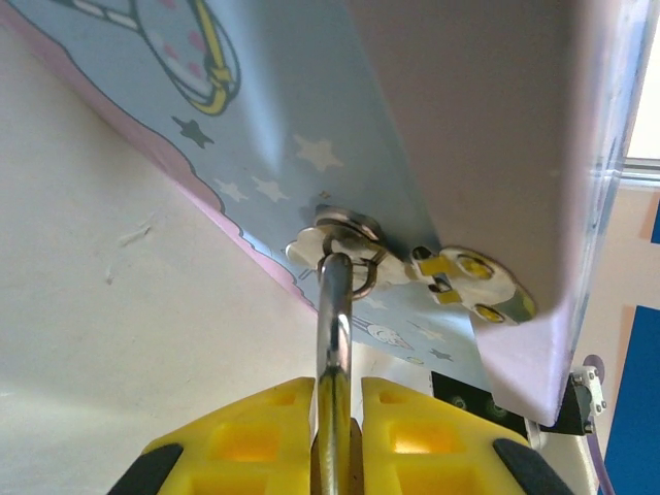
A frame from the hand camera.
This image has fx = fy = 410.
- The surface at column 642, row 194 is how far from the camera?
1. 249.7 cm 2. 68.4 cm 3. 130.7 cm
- 2
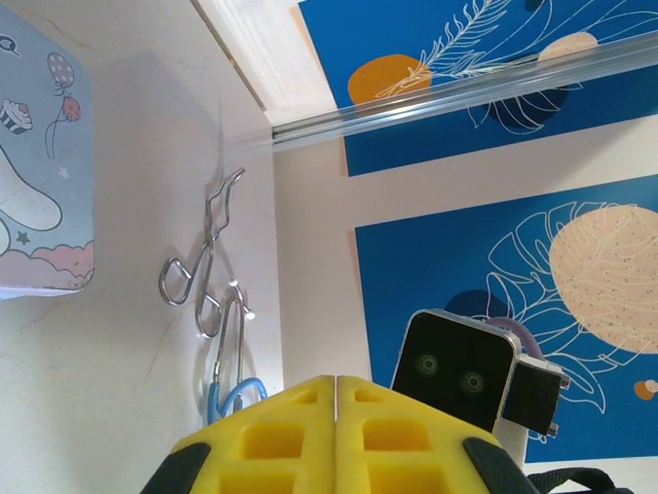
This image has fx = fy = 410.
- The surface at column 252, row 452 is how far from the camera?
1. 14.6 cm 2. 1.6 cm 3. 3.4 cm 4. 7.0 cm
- 4
